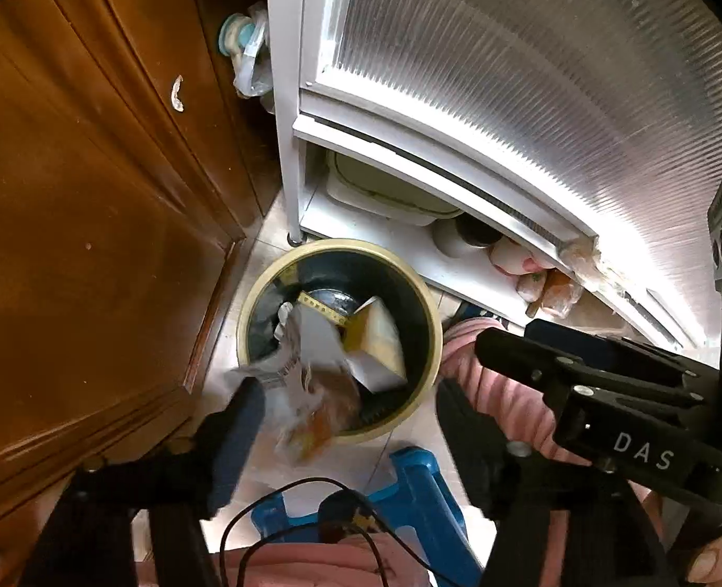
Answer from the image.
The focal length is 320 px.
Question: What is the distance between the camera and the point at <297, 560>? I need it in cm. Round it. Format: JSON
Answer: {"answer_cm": 23}

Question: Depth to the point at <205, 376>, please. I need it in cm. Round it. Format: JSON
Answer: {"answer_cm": 52}

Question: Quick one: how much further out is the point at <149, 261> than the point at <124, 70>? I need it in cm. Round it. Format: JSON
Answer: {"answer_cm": 12}

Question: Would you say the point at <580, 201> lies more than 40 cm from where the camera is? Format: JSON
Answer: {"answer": false}

